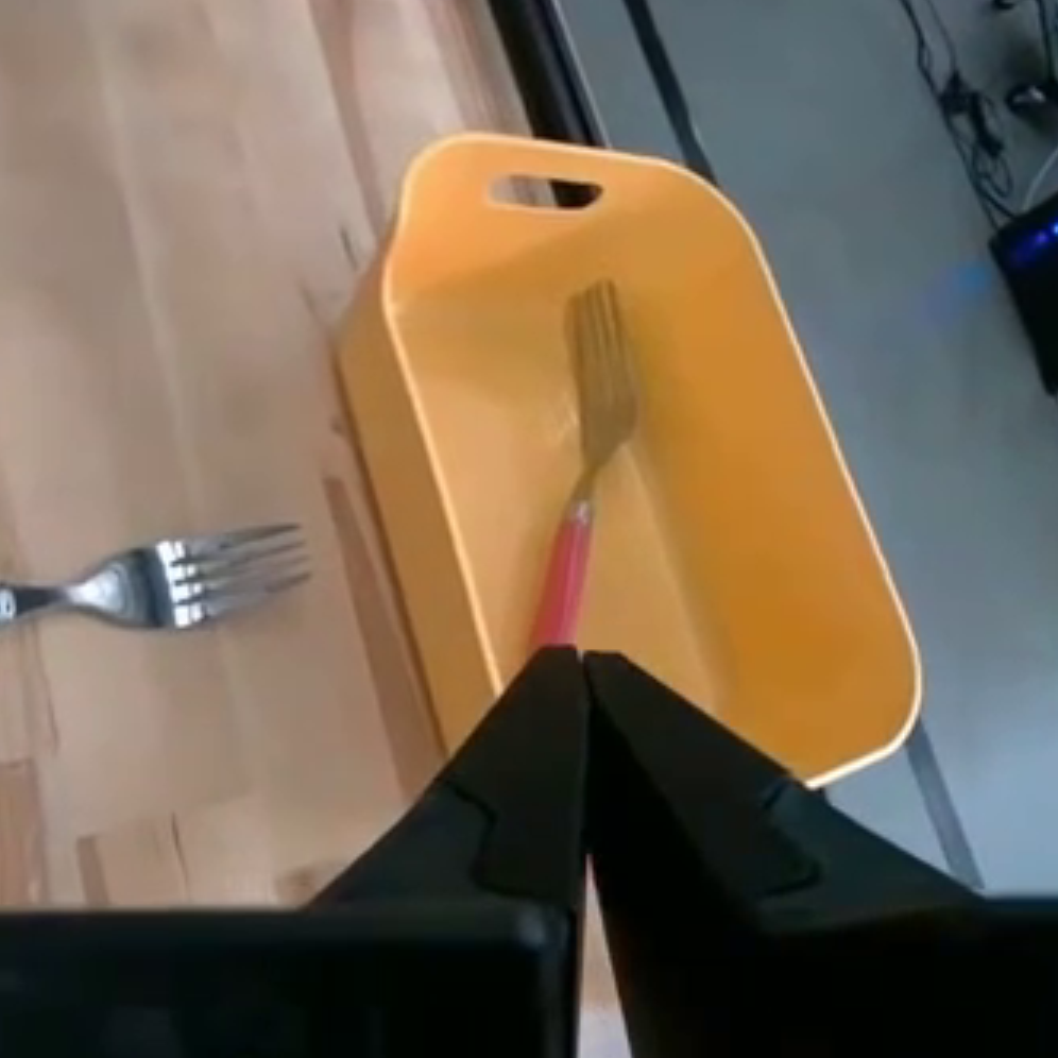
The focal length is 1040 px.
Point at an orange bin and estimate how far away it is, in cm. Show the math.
Pixel: (740, 584)
Edge pixels: (387, 531), (822, 406)
Apparent span = sqrt((822 - 387)^2 + (531 - 406)^2) = 453 px
Actual span ≈ 15.1 cm
Distance = focal length * actual span / apparent span = 1040 * 15.1 / 453 = 34.7 cm
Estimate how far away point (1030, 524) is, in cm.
230.2
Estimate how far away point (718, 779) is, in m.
0.074
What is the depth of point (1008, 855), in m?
1.848
